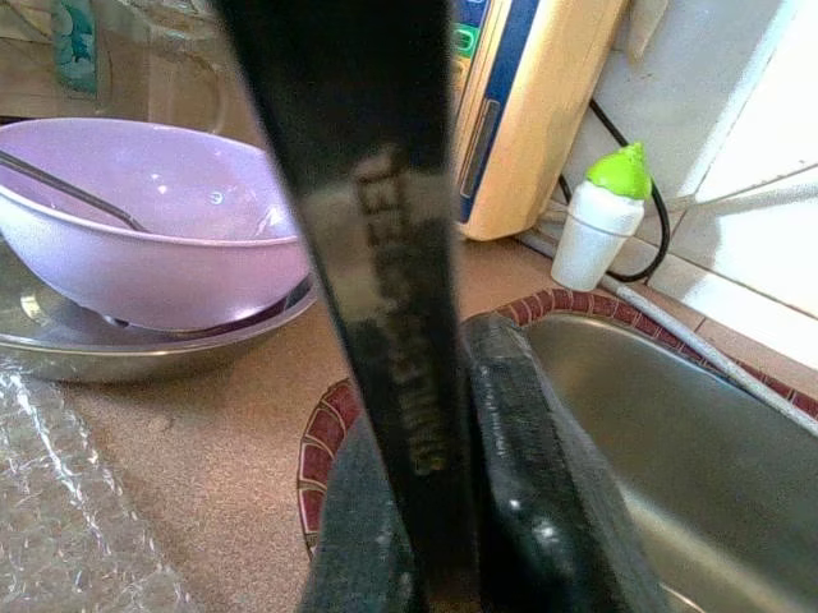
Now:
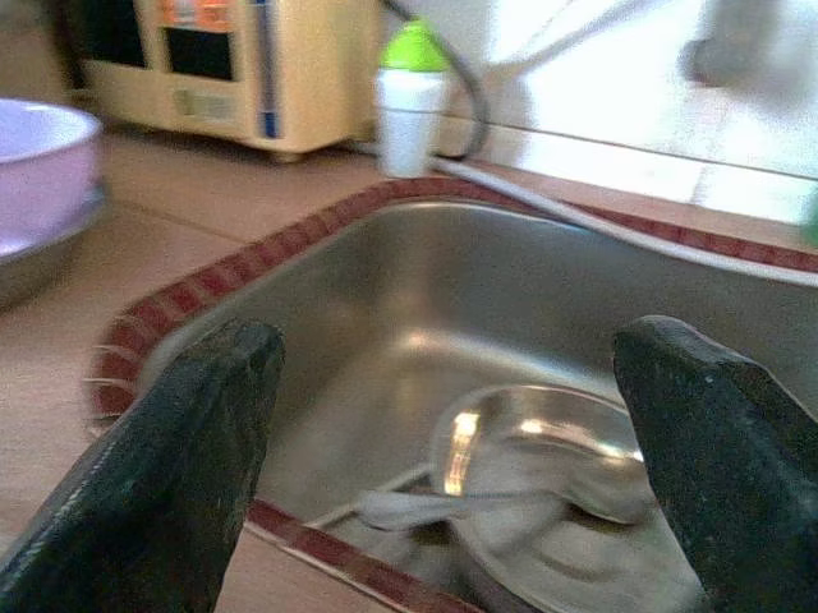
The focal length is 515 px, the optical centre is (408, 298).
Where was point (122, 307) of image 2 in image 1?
[325, 390]
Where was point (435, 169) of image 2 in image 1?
[606, 288]
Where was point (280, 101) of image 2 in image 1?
[480, 190]
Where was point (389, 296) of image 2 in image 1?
hidden
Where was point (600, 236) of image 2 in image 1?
[774, 413]
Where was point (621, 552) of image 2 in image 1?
out of view
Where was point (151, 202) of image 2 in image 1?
hidden
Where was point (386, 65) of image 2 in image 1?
[590, 180]
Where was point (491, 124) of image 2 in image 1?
[668, 253]
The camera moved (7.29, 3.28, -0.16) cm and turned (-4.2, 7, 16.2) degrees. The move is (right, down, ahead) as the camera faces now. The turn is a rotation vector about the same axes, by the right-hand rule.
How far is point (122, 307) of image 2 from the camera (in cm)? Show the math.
Match in image 1: (325, 390)
Lens distortion: small
Corrected for the turn = (325, 390) rotated by (4.2, -7, -16.2) degrees = (285, 382)
Parallax in x = 285 − 122 = 163 px
Pixels from centre = 285 − 408 = -123 px
Depth = (focal length × move right − pixels from centre × move ahead) / parallax = (515 × 7.29 − (-123) × (-0.16)) / 163 = (3754.35 − 19.68) / 163 = 3734.67 / 163 = 22.9 cm
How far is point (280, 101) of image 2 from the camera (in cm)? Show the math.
Match in image 1: (480, 190)
Lens distortion: small
Corrected for the turn = (480, 190) rotated by (4.2, -7, -16.2) degrees = (380, 144)
Parallax in x = 380 − 280 = 100 px
Pixels from centre = 380 − 408 = -28 px
Depth = (focal length × move right − pixels from centre × move ahead) / parallax = (515 × 7.29 − (-28) × (-0.16)) / 100 = (3754.35 − 4.48) / 100 = 3749.87 / 100 = 37.5 cm
